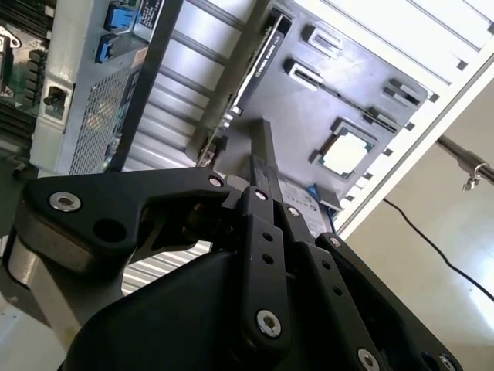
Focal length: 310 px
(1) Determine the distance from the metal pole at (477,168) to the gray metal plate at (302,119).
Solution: 0.341 m
